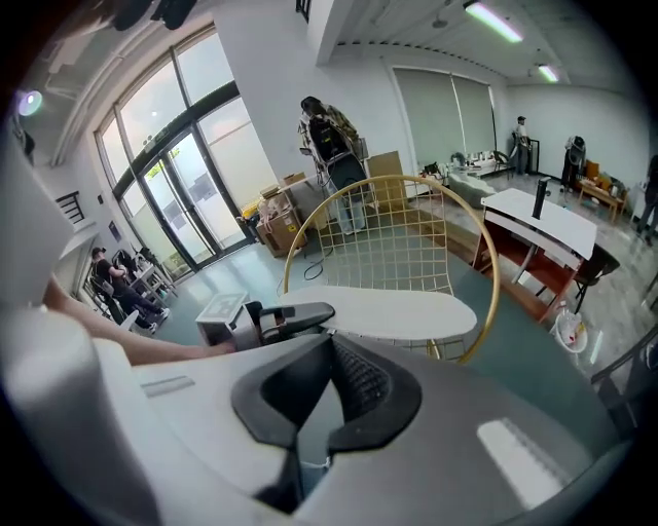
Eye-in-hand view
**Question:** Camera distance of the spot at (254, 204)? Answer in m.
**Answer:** That's 2.409 m.

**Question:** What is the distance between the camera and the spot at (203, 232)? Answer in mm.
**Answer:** Roughly 2415 mm from the viewpoint.

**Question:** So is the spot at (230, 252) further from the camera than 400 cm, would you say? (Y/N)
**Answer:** N

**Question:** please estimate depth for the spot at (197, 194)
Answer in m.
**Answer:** Around 2.099 m.

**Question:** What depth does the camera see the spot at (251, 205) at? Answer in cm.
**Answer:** Approximately 240.6 cm.

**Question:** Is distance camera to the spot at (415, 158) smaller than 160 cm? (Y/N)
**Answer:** N

